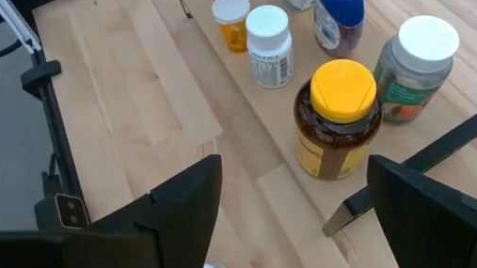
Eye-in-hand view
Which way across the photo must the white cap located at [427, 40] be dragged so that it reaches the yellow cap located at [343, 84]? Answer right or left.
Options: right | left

left

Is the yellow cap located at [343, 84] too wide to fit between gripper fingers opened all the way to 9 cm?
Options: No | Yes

No

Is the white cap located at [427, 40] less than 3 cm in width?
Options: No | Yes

No

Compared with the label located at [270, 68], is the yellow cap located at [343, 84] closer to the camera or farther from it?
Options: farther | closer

closer

